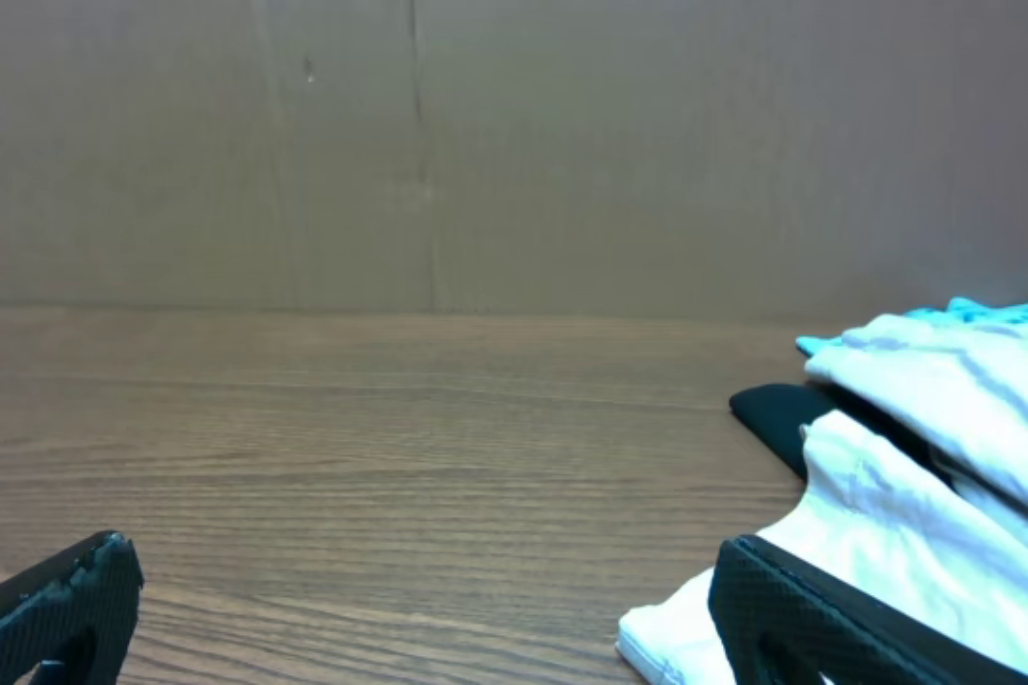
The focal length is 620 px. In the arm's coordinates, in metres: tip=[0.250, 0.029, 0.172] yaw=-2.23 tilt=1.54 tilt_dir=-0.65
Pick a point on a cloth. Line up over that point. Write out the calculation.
Cloth: pixel (880, 524)
Spot straight below the gripper: below the picture
Gap right in the picture ≈ 0.218 m
Gap up in the picture ≈ 0.165 m
Picture right, in the arm's axes = (cos(yaw), sin(yaw)) = (cos(-2.23), sin(-2.23)) = (-0.612, -0.790)
Picture up, in the arm's axes = (-sin(yaw), cos(yaw)) = (0.790, -0.612)
Move = gap right × picture right + gap up × picture up = 0.218 × (-0.612, -0.790) + 0.165 × (0.790, -0.612) = (-0.003, -0.273) m
Target = tip + move = (0.250, 0.029) + (-0.003, -0.273) = (0.247, -0.244) m
Length of the move = √((-0.003)² + (-0.273)²) = 0.273 m
Lined up before moving (within 0.02 m)? 0.273 ≥ 0.02, so no
